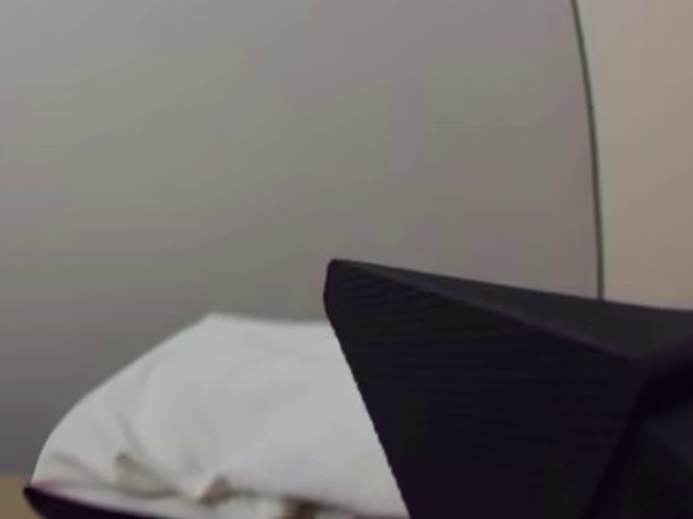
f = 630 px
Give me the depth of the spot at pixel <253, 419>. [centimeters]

36.7

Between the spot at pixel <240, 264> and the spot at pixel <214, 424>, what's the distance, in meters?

0.334

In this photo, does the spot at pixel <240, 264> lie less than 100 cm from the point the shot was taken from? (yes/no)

yes

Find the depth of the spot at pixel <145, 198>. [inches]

25.6

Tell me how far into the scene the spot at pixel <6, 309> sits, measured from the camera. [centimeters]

62.2

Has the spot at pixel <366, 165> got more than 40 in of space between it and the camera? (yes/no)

no

